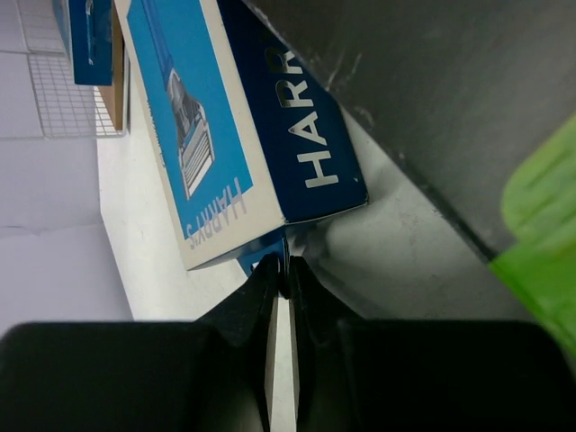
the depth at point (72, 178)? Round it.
0.69 metres.
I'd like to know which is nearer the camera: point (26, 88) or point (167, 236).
Point (167, 236).
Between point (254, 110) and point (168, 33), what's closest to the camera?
Point (254, 110).
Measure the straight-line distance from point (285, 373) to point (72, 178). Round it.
0.67 metres.
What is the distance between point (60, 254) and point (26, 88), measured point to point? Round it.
0.35 metres.
